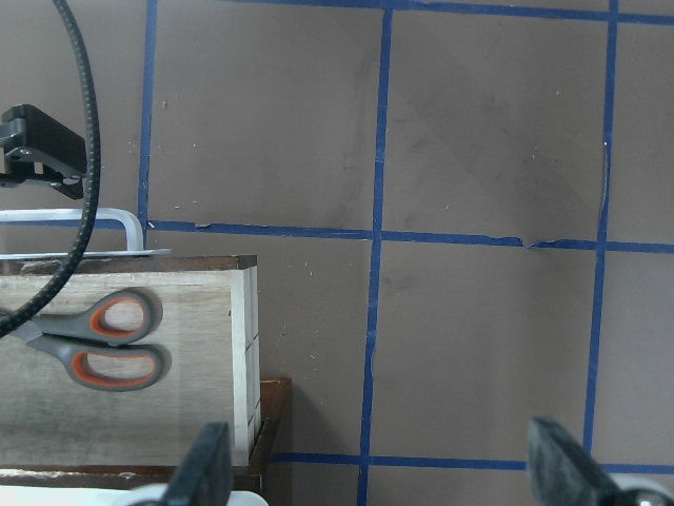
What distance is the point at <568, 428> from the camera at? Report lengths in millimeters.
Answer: Estimated at 522 millimeters.
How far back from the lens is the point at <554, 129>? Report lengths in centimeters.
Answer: It's 51.7 centimeters away.
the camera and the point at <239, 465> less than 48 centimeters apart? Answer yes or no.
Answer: Yes.
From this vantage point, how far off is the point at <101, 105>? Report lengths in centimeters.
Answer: I'd estimate 50.7 centimeters.
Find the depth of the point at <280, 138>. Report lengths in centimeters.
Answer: Somewhere near 51.2 centimeters.
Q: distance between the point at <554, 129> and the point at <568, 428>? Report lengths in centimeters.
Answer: Just about 31.9 centimeters.
